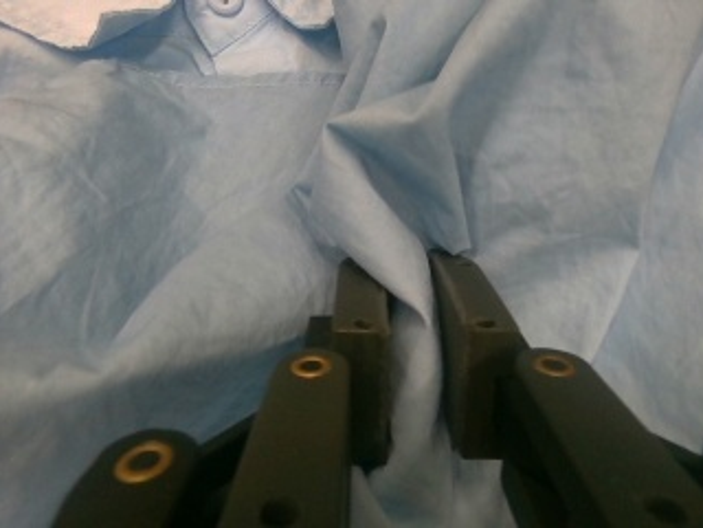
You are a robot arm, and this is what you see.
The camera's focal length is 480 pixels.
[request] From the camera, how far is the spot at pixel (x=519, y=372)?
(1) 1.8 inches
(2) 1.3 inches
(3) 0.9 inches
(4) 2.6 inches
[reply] 4
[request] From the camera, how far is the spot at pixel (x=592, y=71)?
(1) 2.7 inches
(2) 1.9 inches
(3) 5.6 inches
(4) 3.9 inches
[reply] 4
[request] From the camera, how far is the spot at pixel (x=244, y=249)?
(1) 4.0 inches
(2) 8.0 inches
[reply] 1
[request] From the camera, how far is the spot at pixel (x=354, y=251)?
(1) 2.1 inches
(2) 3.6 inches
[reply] 2
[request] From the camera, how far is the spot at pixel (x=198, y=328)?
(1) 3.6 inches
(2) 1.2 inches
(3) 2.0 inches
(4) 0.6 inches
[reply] 1
